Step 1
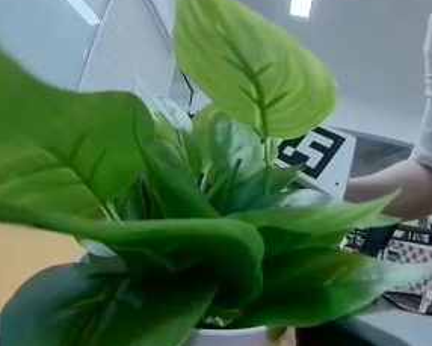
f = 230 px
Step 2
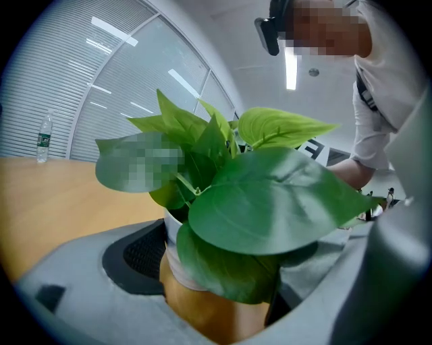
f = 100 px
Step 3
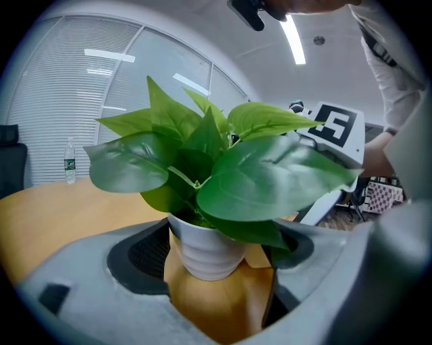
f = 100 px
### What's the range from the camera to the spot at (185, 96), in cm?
The depth is 97.7 cm.

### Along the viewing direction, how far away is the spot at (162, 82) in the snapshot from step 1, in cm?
The spot at (162, 82) in the snapshot from step 1 sits about 214.0 cm away.

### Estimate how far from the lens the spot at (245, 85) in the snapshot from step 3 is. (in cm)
The depth is 190.2 cm.

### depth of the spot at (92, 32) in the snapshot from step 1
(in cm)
111.0 cm from the camera.

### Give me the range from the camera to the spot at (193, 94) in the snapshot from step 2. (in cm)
Close to 113.0 cm.

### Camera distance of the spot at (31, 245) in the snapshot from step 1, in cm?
I'd estimate 30.6 cm.

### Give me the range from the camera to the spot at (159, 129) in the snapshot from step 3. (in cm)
Roughly 9.6 cm.

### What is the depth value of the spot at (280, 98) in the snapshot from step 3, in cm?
The spot at (280, 98) in the snapshot from step 3 sits about 235.0 cm away.

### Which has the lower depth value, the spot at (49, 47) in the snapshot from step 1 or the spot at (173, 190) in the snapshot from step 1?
Looks like the spot at (173, 190) in the snapshot from step 1.

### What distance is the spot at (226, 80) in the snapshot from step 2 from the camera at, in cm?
About 169.8 cm.

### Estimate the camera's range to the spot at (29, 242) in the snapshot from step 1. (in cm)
31.4 cm from the camera.

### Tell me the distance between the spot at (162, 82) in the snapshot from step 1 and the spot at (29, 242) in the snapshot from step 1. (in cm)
Looks like 210.1 cm.

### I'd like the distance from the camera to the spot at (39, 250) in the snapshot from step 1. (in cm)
Approximately 30.3 cm.

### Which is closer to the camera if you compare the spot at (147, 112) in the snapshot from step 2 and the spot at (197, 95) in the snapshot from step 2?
The spot at (147, 112) in the snapshot from step 2, it seems.

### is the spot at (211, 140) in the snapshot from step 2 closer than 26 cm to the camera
Yes.

